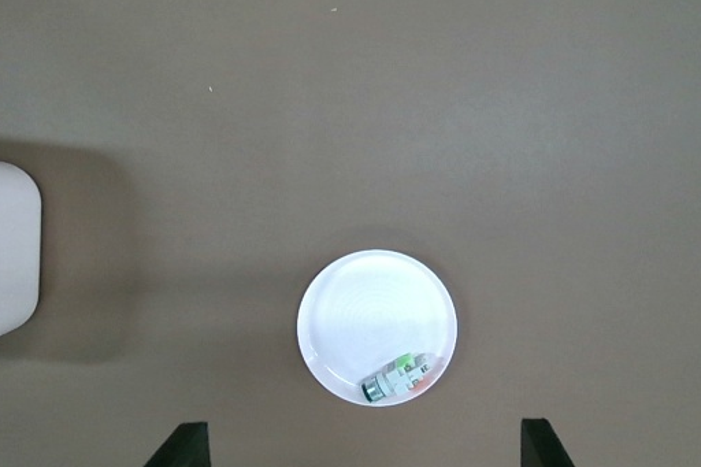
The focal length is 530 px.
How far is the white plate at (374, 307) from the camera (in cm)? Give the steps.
Physical size ≈ 18.5 cm
Opposite edges: (297, 327), (456, 327)
Size in pixels = 456 - 297 = 159 px
Depth = focal length × physical size / size in pixels = 530 × 18.5 / 159 = 61.7 cm
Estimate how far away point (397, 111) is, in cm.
60.9
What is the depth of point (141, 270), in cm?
62.6
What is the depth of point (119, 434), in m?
0.642
